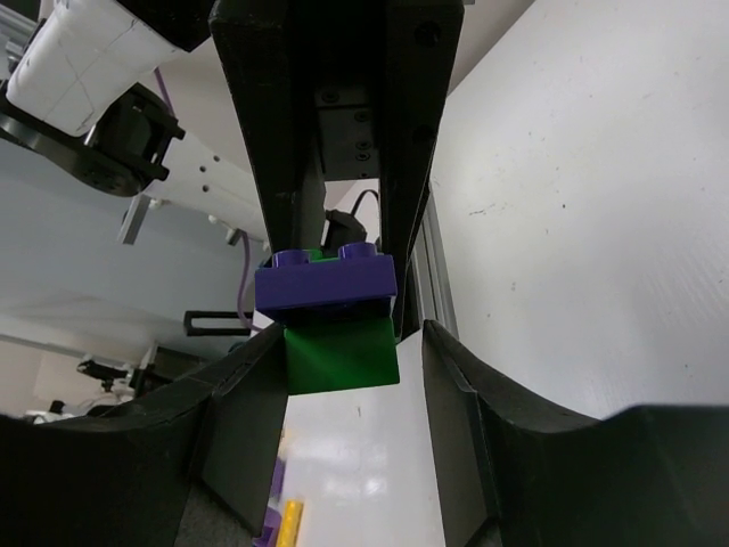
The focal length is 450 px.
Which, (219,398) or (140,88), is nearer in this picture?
(219,398)

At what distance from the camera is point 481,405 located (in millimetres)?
78

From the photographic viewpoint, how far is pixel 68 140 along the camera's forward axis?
38.0 centimetres

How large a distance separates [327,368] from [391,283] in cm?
3.8

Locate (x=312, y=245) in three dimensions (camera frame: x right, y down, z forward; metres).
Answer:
(-0.026, -0.010, 0.186)

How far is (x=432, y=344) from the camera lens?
124mm

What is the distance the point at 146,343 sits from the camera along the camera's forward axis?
272.5 cm

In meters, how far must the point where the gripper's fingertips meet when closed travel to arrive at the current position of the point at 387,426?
0.427

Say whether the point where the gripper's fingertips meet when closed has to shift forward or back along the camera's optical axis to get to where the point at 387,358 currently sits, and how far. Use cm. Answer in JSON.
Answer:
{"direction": "back", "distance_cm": 2.6}

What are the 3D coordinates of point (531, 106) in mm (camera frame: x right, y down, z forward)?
(188, -197, 534)

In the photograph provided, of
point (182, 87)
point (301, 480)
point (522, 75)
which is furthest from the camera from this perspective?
point (182, 87)

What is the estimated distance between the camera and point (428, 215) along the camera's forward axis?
0.630m

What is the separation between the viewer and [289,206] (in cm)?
15.6

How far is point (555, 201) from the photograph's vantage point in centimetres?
45.1

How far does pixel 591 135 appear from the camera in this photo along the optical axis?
1.451 feet

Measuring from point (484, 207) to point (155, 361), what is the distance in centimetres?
263.7

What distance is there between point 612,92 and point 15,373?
3098 mm

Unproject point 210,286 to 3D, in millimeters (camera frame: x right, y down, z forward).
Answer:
(-992, 98, 2693)

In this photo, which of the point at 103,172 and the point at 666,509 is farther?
the point at 103,172

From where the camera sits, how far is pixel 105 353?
8.940ft

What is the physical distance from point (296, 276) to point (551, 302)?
36.2 centimetres

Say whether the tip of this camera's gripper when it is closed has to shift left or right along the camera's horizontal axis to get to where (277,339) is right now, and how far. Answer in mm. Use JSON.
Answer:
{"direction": "left", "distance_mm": 21}

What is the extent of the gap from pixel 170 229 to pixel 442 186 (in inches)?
92.91

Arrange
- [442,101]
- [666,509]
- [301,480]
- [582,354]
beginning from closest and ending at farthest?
[666,509]
[442,101]
[582,354]
[301,480]

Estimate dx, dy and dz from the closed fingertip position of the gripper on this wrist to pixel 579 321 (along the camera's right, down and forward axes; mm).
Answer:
(181, 25, 232)

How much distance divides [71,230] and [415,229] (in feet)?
9.037

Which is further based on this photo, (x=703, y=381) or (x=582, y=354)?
(x=582, y=354)
